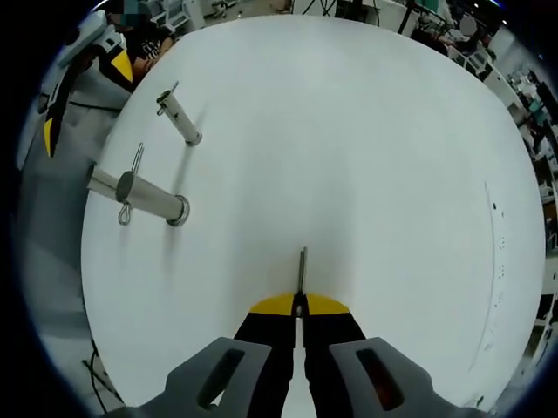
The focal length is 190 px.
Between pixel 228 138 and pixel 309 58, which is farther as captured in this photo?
pixel 309 58

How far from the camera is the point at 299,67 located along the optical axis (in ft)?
0.581

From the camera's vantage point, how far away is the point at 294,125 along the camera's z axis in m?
0.153

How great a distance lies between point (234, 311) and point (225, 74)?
26.1cm

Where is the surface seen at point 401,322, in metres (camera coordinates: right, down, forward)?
(0.093, 0.091, 0.114)

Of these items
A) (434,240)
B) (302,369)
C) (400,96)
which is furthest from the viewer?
(400,96)

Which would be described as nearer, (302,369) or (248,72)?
(302,369)

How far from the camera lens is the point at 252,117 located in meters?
0.157

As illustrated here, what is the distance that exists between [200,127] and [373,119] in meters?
0.174

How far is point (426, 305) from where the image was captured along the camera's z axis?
0.380 feet

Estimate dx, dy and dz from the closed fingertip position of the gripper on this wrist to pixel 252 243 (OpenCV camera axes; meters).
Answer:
(-0.031, -0.040, 0.005)

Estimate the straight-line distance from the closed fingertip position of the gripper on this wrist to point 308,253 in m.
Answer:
0.035

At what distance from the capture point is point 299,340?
119 mm

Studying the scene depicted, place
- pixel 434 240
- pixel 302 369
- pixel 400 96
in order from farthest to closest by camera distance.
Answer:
pixel 400 96 > pixel 434 240 > pixel 302 369

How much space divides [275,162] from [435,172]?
16.0 cm

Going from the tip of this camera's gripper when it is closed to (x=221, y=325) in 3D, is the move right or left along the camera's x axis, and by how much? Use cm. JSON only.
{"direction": "left", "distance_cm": 5.6}

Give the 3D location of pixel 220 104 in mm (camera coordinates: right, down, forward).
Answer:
(-74, -116, 163)

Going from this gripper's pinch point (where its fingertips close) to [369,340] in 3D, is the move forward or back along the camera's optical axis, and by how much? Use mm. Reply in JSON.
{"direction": "back", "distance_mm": 72}

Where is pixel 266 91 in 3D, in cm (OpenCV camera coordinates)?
(-2.5, -13.1, 16.6)

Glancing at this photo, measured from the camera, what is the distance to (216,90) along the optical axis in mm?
170

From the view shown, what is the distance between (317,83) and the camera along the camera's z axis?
169mm

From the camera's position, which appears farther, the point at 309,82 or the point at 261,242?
the point at 309,82

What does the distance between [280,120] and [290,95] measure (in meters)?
0.039

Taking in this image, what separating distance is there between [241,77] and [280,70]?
4.7 centimetres

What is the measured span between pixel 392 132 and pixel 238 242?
0.576 feet

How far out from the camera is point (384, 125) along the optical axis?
15.5cm

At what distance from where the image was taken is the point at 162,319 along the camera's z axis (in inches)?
4.49
